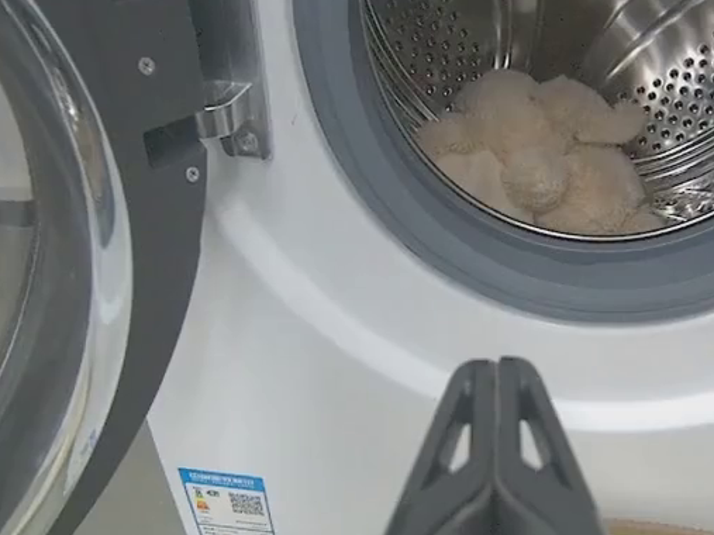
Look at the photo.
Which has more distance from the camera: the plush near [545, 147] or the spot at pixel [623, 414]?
The plush near [545, 147]
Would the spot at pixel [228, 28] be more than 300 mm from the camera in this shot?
Yes
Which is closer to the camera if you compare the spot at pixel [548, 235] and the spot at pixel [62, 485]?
The spot at pixel [62, 485]
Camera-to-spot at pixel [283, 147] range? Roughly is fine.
418 mm
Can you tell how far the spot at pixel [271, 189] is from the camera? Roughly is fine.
434 mm
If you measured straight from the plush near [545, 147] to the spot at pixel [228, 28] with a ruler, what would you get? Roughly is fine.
288 mm
